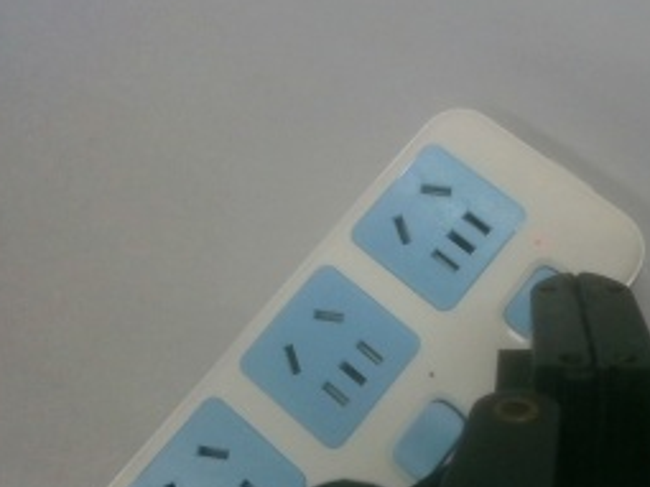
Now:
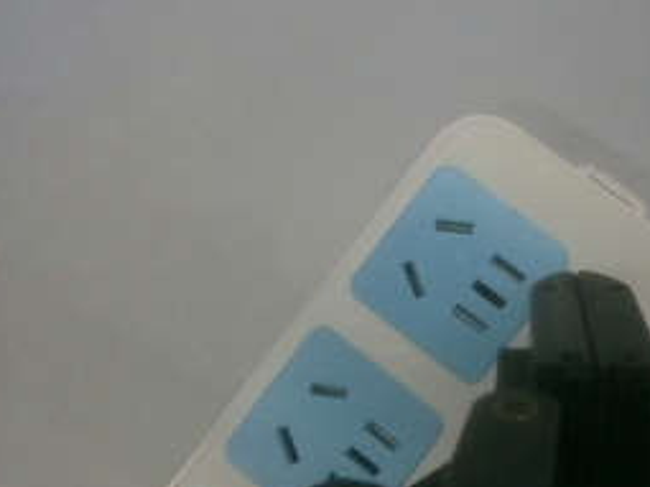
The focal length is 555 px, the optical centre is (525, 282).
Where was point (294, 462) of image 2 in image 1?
[296, 374]
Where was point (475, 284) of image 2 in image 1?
[451, 234]
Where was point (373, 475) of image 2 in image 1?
[360, 385]
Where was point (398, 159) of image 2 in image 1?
[395, 153]
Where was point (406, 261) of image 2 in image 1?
[397, 215]
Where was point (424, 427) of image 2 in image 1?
[404, 345]
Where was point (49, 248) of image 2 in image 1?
[97, 219]
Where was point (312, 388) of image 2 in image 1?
[315, 314]
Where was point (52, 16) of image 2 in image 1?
[120, 37]
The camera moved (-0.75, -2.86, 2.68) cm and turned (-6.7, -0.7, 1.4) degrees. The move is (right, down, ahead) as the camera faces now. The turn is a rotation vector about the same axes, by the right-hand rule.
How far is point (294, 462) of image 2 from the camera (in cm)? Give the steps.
In image 1: (296, 374)
Lens distortion: small
Corrected for the turn = (296, 374) rotated by (6.7, 0.7, -1.4) degrees = (308, 313)
Disparity in y = 313 − 462 = -149 px
Pixels from centre = 313 − 282 = 31 px
Depth = (focal length × move down − pixels from centre × move ahead) / disparity = (555 × (-2.86) − 31 × 2.68) / (-149) = (-1587.3 − 83.08) / (-149) = -1670.38 / (-149) = 11.2 cm
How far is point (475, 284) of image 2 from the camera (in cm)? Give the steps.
In image 1: (451, 234)
Lens distortion: small
Corrected for the turn = (451, 234) rotated by (6.7, 0.7, -1.4) degrees = (455, 170)
Disparity in y = 170 − 284 = -114 px
Pixels from centre = 170 − 282 = -112 px
Depth = (focal length × move down − pixels from centre × move ahead) / disparity = (555 × (-2.86) − (-112) × 2.68) / (-114) = (-1587.3 − (-300.16)) / (-114) = -1287.14 / (-114) = 11.3 cm
